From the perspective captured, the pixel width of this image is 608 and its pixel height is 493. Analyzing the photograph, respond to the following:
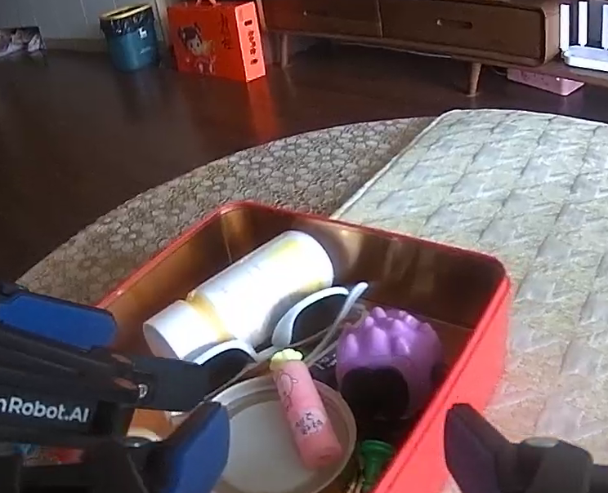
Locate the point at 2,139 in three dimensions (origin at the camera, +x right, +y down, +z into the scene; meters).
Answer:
(-1.331, -0.481, 2.423)

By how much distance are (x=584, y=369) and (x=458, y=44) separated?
1.66 meters

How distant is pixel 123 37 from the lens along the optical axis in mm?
2687

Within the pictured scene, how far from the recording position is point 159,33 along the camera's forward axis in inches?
108.42

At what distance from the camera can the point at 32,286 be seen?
0.46 metres

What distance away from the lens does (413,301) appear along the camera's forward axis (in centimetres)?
34.0

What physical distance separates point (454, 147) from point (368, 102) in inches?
57.90

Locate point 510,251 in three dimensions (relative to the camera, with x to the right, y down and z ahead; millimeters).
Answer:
(139, 3, 396)

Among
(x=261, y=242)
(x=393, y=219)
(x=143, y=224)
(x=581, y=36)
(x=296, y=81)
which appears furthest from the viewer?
(x=296, y=81)

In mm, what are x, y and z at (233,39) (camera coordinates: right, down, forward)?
(-277, -794, 2237)

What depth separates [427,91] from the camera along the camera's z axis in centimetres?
193.6

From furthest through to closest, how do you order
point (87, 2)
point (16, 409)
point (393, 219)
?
1. point (87, 2)
2. point (393, 219)
3. point (16, 409)

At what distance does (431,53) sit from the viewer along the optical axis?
72.88 inches

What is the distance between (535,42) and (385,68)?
67.6 centimetres

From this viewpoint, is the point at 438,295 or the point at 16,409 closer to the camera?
the point at 16,409

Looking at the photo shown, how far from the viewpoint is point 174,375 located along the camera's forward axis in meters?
0.19

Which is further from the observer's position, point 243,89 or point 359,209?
point 243,89

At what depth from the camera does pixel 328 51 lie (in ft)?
7.89

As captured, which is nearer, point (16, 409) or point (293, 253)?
point (16, 409)

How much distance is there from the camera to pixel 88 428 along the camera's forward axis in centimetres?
15.0

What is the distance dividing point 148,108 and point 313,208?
195.9 centimetres

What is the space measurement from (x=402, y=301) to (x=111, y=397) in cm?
21.8

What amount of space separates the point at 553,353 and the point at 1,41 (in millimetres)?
4818
